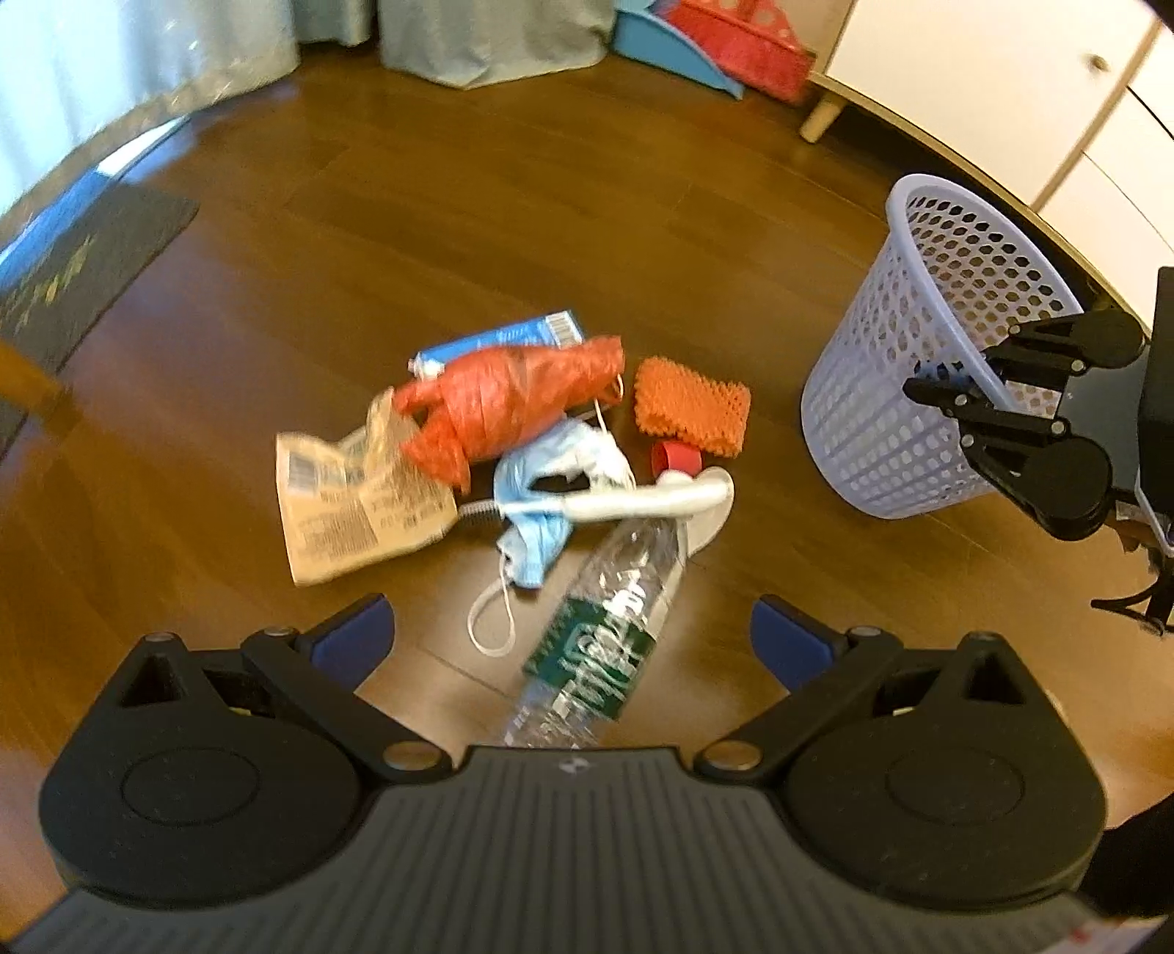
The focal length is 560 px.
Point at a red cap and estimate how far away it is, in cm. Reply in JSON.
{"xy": [679, 459], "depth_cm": 39.0}
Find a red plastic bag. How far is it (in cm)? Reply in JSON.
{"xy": [514, 404], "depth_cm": 33.7}
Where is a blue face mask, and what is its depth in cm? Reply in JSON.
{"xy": [547, 470], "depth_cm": 35.7}
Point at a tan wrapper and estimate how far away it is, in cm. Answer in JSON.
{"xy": [353, 500], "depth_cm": 31.7}
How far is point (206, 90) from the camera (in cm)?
52.1
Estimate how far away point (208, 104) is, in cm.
53.7
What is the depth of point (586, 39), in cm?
66.9
